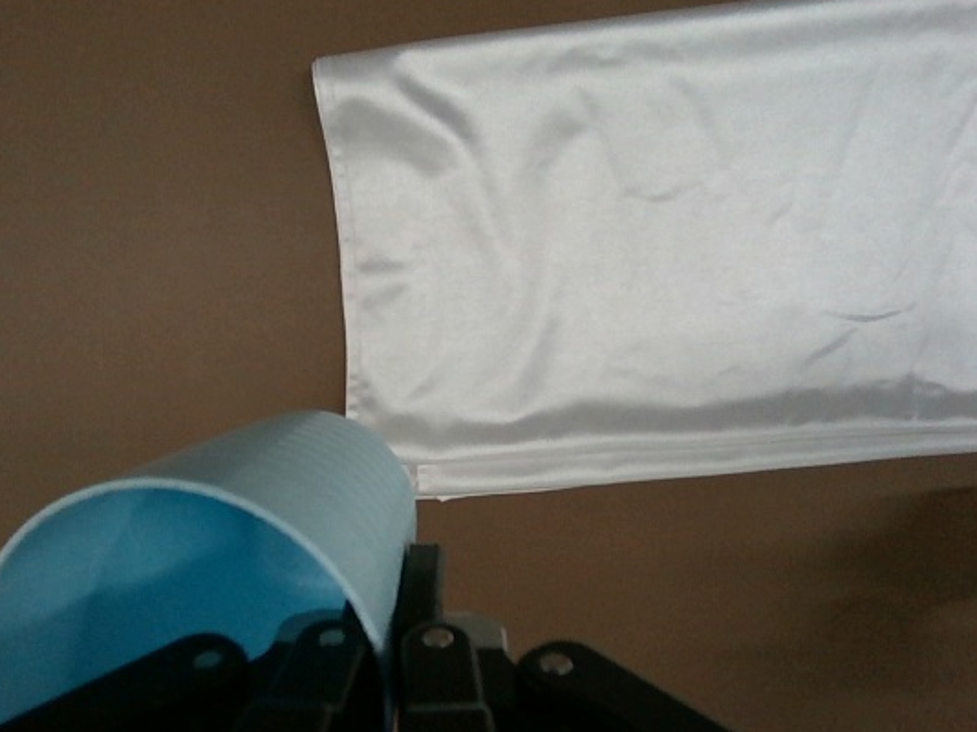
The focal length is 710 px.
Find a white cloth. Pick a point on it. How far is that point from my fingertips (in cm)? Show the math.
Where the fingertips would meet: pixel (402, 603), depth ≈ 16.4 cm
White cloth: pixel (716, 240), depth ≈ 54.1 cm
Forward = object depth − fingertip depth = 54.1 − 16.4 = 37.7 cm
Right of the fingertips ≈ 21.7 cm
Down from the fingertips ≈ -13.5 cm
Straight-line distance = √(forward² + right² + down²) = √(37.7² + 21.7² + (-13.5)²) = 45.5 cm
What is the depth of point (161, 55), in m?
0.56
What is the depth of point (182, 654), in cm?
11.0
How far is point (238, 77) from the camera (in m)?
0.56
